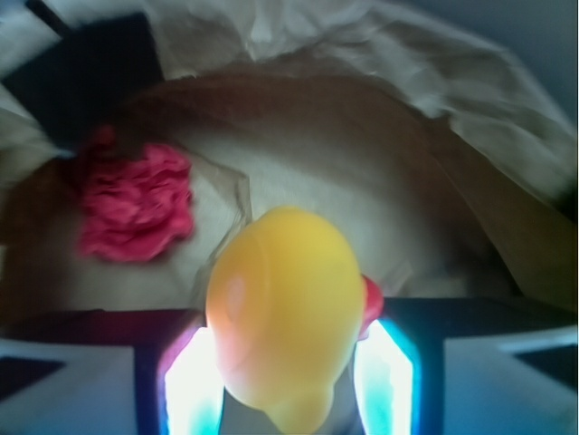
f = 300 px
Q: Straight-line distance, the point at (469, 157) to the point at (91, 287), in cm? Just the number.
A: 18.9
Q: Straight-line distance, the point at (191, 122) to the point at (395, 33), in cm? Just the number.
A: 11.2
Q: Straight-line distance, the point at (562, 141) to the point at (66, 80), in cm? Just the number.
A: 13.5
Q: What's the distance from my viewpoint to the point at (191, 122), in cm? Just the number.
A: 16.1
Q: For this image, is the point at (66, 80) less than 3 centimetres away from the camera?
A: no
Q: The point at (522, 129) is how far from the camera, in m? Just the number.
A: 0.085
